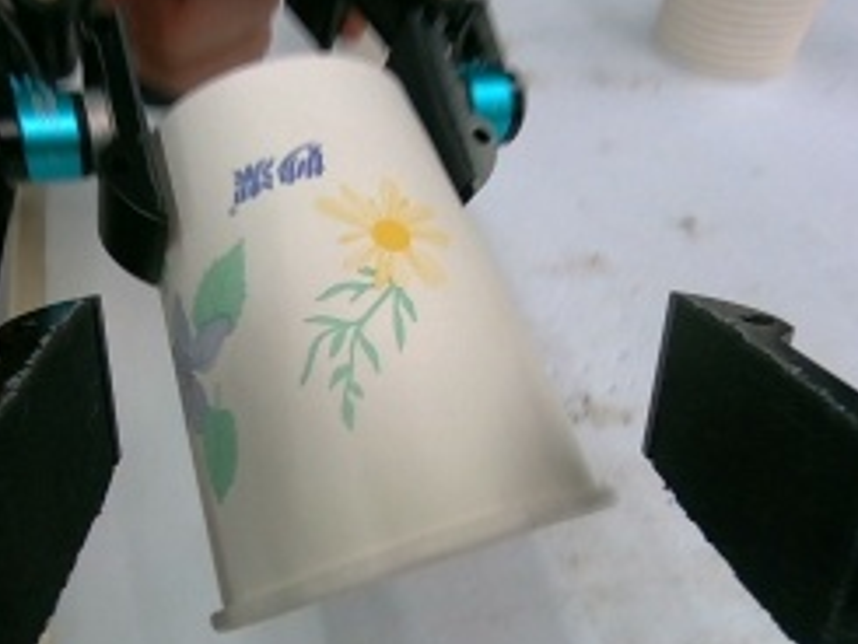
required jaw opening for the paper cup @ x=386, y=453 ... 5.4 centimeters
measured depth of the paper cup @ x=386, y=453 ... 10.5 centimeters
